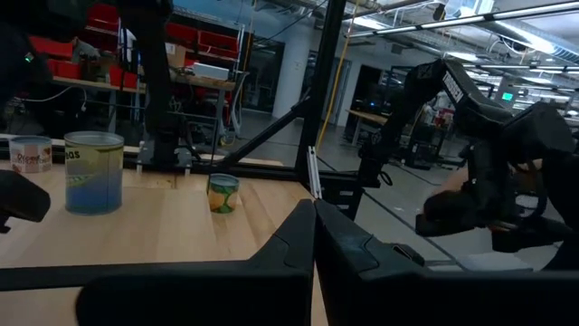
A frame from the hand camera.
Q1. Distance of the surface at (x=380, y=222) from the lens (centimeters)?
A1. 314.1 cm

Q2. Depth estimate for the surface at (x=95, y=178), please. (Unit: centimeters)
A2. 41.5 cm

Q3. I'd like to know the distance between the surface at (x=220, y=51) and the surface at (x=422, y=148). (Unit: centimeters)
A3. 393.1 cm

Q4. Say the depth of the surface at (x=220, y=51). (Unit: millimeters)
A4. 3652 mm

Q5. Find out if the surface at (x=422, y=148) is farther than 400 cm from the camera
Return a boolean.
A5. true

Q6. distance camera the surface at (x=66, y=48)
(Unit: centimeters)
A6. 253.5 cm

